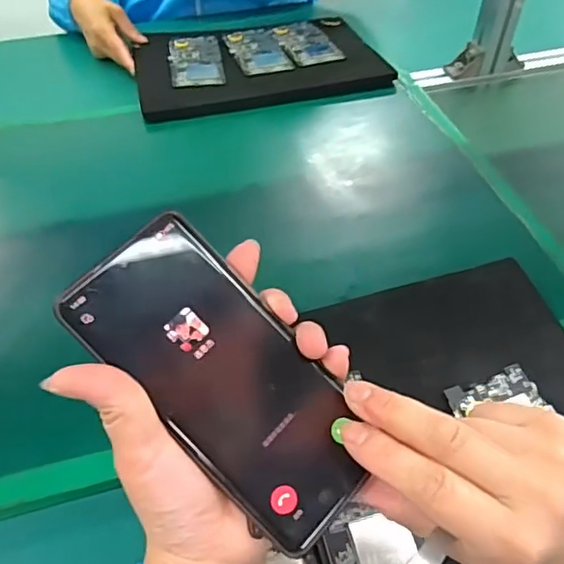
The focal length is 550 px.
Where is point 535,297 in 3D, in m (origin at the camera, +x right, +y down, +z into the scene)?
(0.224, 0.014, 0.486)

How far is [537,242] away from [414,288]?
0.160 metres

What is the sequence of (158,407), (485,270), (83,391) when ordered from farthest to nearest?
(485,270) → (158,407) → (83,391)

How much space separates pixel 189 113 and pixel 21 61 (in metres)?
0.856

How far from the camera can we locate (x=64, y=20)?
82.7 cm

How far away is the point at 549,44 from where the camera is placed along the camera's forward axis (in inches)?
80.07

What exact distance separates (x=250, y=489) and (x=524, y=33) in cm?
225.7

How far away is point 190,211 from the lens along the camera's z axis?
62.8cm

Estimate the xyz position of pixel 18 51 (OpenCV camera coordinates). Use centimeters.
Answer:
(-63.6, -55.8, 132.8)

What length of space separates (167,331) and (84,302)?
4.0 cm

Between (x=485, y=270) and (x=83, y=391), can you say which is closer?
(x=83, y=391)

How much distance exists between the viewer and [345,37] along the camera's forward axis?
0.803 metres

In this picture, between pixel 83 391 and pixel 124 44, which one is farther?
pixel 124 44

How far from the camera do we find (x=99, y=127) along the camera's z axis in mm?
698

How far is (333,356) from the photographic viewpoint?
0.270m

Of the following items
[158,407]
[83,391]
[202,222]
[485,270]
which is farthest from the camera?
[202,222]

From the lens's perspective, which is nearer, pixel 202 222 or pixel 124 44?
pixel 202 222

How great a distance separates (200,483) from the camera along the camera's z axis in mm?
246

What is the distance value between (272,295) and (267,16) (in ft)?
2.683

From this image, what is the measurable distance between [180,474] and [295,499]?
0.182 feet

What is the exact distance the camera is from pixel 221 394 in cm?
25.7

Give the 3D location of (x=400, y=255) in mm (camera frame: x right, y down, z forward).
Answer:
(125, -28, 581)

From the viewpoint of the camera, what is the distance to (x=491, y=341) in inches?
18.55
